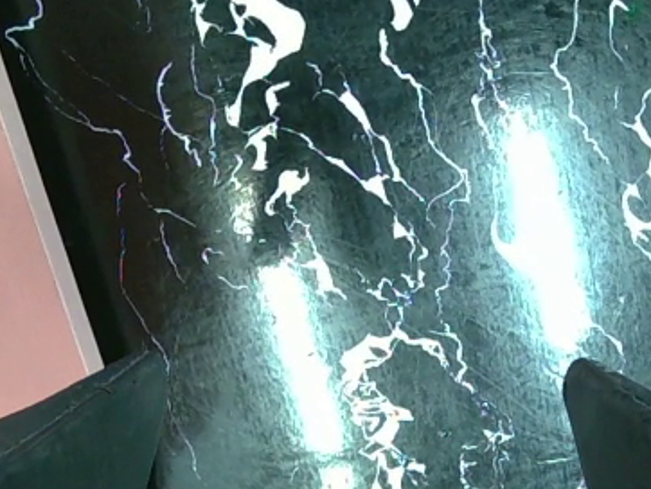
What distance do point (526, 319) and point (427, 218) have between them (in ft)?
0.199

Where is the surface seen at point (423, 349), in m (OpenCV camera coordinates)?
(0.042, 0.045, 0.294)

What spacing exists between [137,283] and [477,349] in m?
0.145

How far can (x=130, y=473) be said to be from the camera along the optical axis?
130mm

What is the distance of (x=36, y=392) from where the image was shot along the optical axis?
273 millimetres

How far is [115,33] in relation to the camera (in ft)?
0.907

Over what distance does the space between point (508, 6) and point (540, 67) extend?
1.03 inches

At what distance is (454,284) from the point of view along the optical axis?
0.289m

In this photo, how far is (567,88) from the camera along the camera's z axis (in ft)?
0.896

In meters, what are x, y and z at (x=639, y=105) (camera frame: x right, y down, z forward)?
(0.125, -0.055, 0.273)

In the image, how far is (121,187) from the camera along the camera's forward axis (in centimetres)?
28.7

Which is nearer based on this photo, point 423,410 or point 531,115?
point 531,115

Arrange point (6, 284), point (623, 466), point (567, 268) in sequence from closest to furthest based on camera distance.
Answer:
point (623, 466), point (6, 284), point (567, 268)

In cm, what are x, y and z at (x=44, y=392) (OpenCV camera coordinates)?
(-10.8, 5.7, 27.3)

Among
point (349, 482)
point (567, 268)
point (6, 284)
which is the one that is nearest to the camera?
point (6, 284)

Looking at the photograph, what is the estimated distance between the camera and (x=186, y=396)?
302mm

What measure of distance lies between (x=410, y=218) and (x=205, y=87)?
95 mm

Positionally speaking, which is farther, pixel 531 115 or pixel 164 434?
pixel 164 434

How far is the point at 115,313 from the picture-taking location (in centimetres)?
29.6

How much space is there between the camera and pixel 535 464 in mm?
302

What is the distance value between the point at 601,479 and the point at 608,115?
187 mm

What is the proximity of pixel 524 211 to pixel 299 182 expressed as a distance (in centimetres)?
9.2
